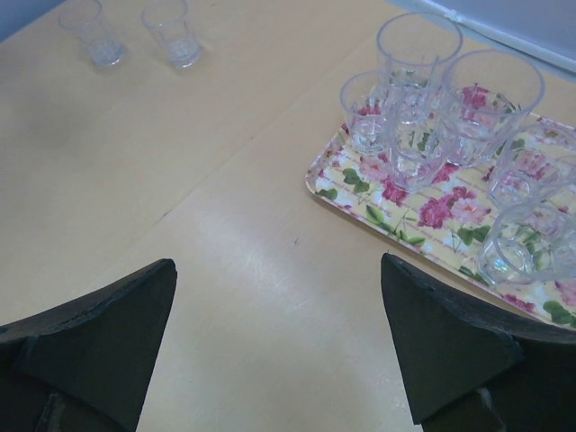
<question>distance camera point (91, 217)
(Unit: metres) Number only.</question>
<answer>0.422</answer>
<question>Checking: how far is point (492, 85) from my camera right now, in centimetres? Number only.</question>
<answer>42.0</answer>
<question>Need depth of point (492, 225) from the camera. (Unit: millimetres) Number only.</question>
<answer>351</answer>
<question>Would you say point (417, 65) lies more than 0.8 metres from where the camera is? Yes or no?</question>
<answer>No.</answer>
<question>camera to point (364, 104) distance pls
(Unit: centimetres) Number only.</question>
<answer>43.2</answer>
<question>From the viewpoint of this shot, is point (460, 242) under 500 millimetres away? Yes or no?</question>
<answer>Yes.</answer>
